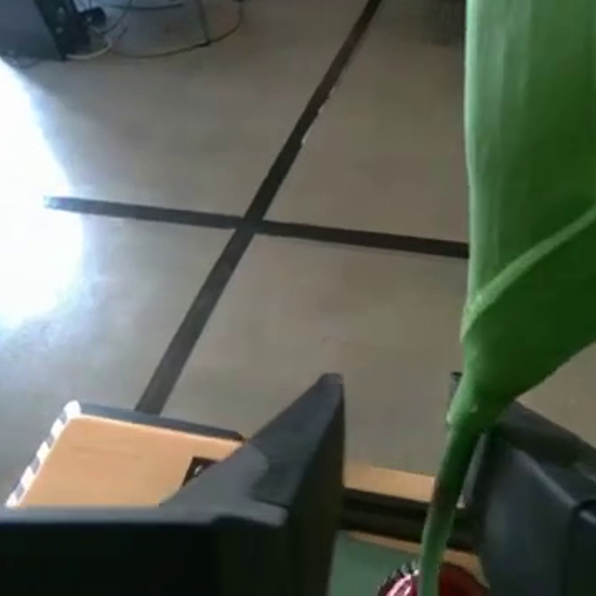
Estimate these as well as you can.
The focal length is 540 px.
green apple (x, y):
not found
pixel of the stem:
(449, 472)
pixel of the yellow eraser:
can't see any yellow eraser
